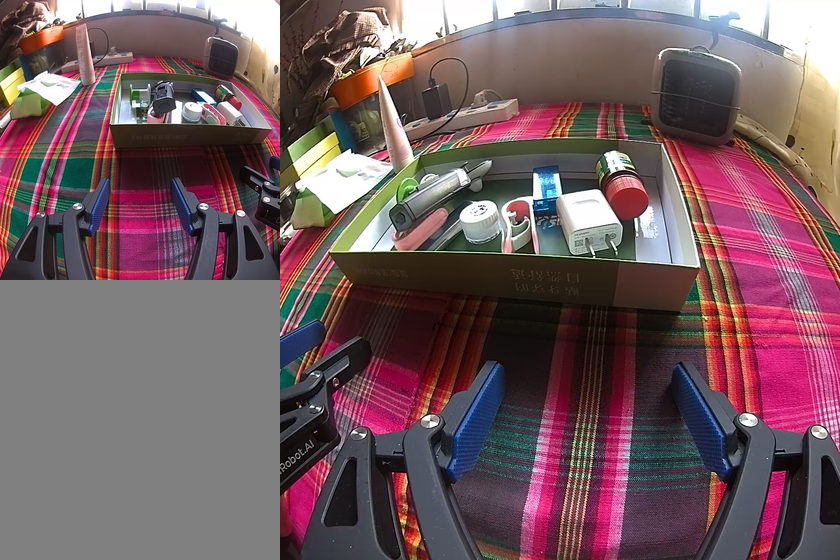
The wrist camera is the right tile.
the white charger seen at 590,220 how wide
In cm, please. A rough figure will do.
The real-world width of the white charger seen at 590,220 is close to 3 cm.

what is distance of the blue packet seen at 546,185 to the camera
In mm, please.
The distance from the camera to the blue packet seen at 546,185 is 188 mm.

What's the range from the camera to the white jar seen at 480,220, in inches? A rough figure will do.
The depth of the white jar seen at 480,220 is 6 in.

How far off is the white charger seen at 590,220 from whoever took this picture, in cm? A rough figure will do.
From where the picture was taken, the white charger seen at 590,220 is about 15 cm away.

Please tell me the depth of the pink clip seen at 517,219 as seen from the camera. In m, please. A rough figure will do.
The camera sees the pink clip seen at 517,219 at a depth of 0.17 m.

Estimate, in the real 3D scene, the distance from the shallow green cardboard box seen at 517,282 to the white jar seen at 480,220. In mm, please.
The distance of the shallow green cardboard box seen at 517,282 from the white jar seen at 480,220 is about 60 mm.

